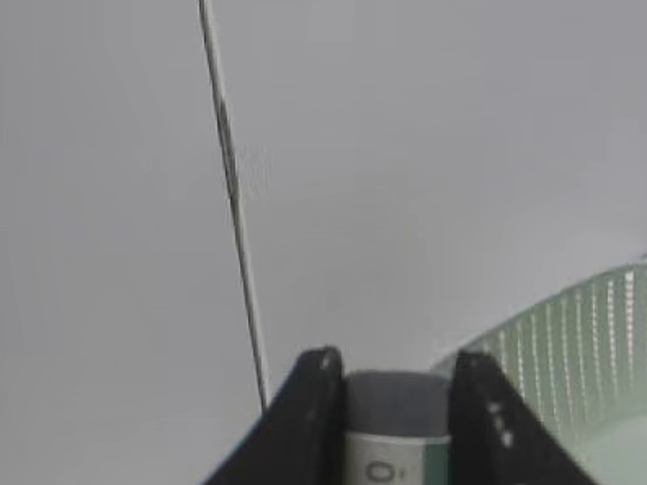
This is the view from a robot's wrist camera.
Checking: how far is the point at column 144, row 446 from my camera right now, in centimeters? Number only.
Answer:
36.8
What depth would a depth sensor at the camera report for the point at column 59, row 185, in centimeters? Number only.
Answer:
30.6
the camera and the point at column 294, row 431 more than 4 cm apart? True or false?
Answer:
true
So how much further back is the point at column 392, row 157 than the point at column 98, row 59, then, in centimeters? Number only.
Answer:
11.3
